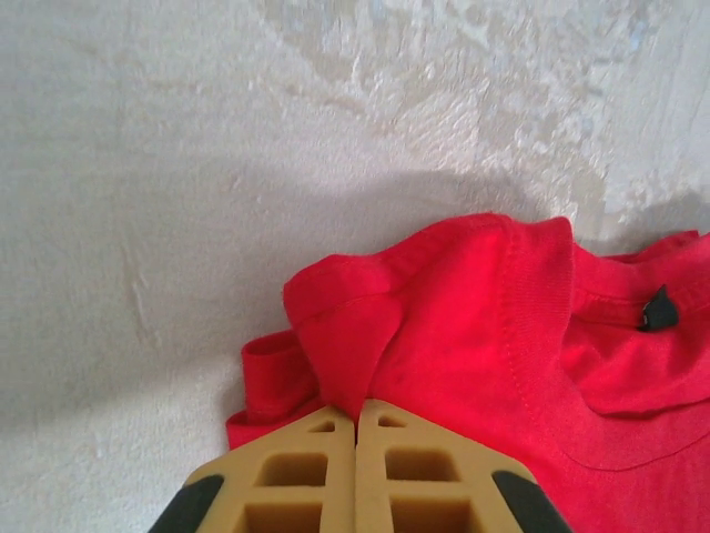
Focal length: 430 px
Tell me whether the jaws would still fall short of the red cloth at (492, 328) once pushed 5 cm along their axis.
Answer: No
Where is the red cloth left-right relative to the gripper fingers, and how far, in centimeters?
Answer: Should be 4.1 cm to the right.
